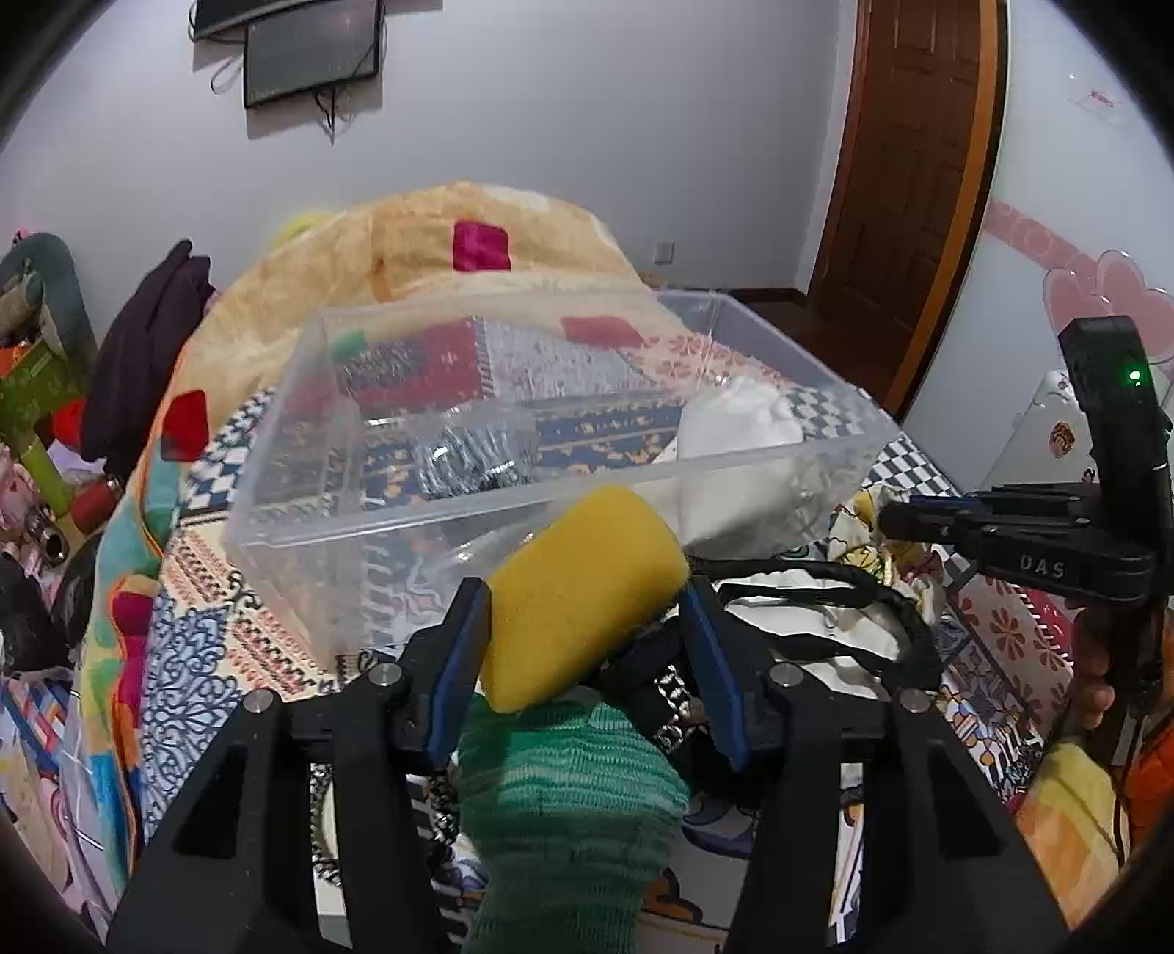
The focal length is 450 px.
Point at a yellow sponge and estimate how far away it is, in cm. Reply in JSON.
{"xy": [605, 568], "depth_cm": 10.8}
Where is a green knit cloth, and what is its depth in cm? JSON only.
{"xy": [572, 809], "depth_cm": 9.7}
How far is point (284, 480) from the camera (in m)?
0.131
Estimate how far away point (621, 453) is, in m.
0.251
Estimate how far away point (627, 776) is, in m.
0.107
